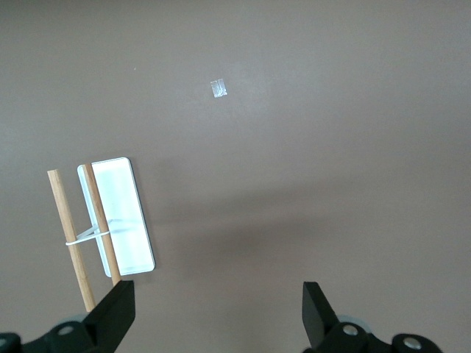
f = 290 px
the small white scrap at x=218, y=86 vertical alignment error from the gripper's centerline, hand camera: 8.0 inches up.
the small white scrap at x=218, y=86 distance along gripper axis: 15.2 inches.
the small white scrap at x=218, y=86 left-right relation to gripper: Left.
